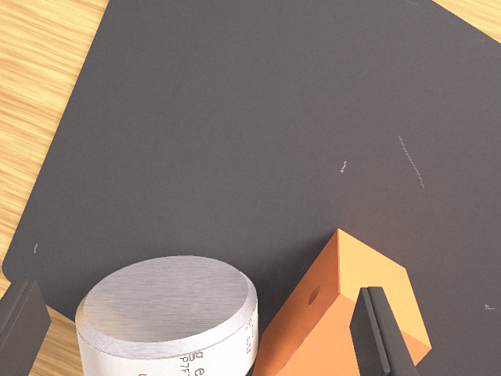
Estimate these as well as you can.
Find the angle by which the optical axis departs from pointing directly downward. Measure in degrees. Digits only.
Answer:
20
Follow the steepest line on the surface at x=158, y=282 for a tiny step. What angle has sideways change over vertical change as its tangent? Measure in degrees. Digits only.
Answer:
0
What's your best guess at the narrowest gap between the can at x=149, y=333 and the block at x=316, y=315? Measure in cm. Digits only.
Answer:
0.6
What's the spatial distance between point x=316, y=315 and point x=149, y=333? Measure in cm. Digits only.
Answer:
6.9
